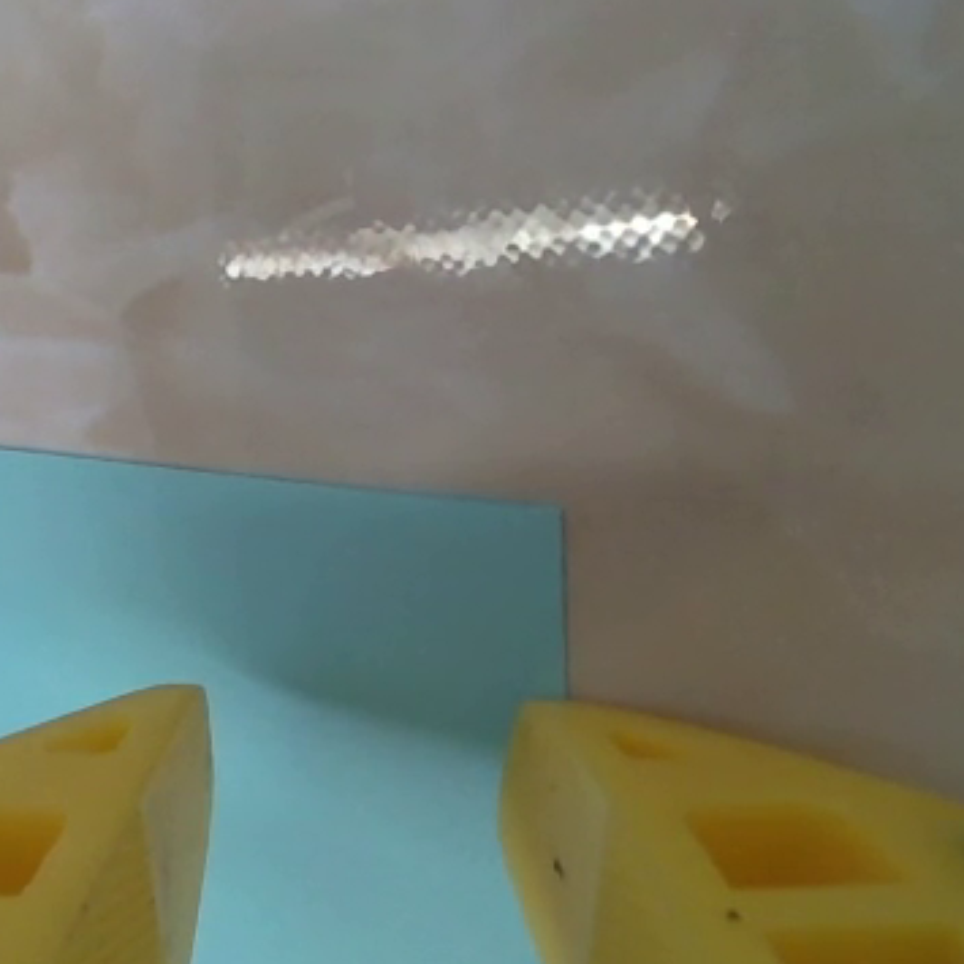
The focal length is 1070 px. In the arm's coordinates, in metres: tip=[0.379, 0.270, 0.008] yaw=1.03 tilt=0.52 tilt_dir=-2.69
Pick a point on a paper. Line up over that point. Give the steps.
Paper: pixel (180, 596)
Where the gripper would land: (396, 716)
Offset right in the image ≈ -0.023 m
Offset up in the image ≈ 0.008 m
Image right, in the arm's axes = (cos(yaw), sin(yaw)) = (cos(1.03), sin(1.03)) = (0.515, 0.857)
Image up, in the arm's axes = (-sin(yaw), cos(yaw)) = (-0.857, 0.515)
Move = offset right × image right + offset up × image up = -0.023 × (0.515, 0.857) + 0.008 × (-0.857, 0.515) = (-0.019, -0.016) m
Goal = tip + move = (0.379, 0.270) + (-0.019, -0.016) = (0.360, 0.254) m
Distance to move = √((-0.019)² + (-0.016)²) = 0.025 m
Lined up to begin with (within 0.02 m)? 0.025 ≥ 0.02, so no
